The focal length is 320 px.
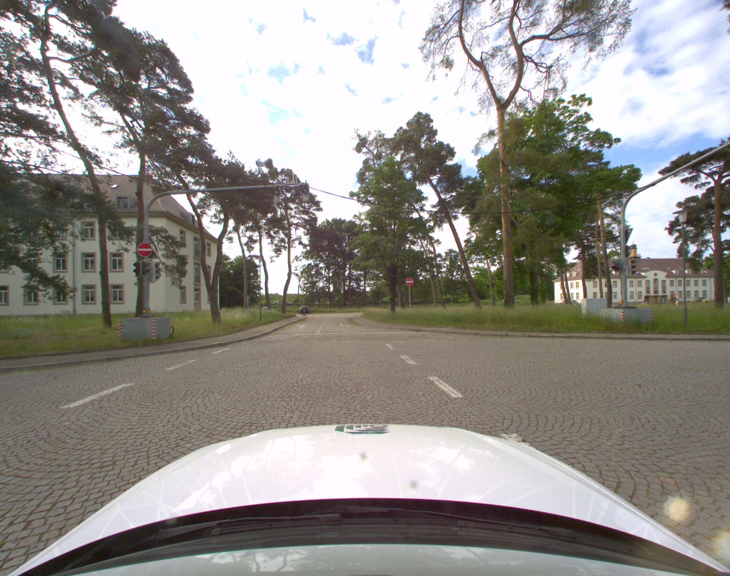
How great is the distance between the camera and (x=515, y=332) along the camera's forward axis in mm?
16111

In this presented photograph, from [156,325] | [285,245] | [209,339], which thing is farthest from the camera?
[285,245]

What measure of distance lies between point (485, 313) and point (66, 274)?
42837mm

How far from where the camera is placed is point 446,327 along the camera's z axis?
63.4 ft

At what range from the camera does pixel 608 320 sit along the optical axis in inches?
615

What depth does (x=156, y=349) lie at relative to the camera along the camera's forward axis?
11824mm

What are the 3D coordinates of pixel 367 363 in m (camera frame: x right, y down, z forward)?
(0.06, 1.90, 8.19)

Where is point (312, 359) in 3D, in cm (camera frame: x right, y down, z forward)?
(-144, 195, 879)

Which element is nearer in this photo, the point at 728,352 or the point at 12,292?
the point at 728,352

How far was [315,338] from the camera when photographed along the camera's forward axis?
48.8ft

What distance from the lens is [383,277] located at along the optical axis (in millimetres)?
30570

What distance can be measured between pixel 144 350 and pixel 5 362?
11.4 feet

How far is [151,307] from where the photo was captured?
35382 mm

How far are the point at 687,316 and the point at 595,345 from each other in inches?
297

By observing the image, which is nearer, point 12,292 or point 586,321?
point 586,321

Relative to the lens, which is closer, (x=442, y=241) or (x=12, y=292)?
(x=12, y=292)

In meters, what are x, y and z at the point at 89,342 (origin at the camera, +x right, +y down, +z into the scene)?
(-10.48, 2.04, 11.98)

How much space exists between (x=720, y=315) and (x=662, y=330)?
337 centimetres

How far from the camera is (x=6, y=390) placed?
6059 mm

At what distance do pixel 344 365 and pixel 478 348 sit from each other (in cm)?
523

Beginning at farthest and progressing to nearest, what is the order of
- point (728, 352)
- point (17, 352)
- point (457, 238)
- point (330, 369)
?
1. point (457, 238)
2. point (17, 352)
3. point (728, 352)
4. point (330, 369)

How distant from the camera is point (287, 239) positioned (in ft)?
139

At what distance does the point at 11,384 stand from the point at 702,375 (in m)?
14.2
